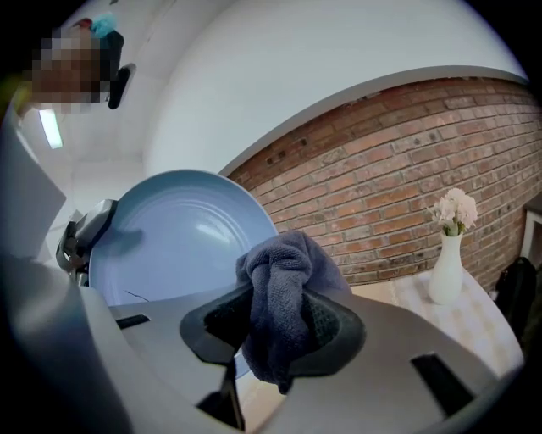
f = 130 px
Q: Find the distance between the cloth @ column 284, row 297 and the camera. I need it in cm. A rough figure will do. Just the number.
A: 8
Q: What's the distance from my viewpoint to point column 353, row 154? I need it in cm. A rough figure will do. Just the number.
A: 47
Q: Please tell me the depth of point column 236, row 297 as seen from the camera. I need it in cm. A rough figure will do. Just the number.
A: 7
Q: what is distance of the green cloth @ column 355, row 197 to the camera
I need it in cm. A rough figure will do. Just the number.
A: green cloth not visible
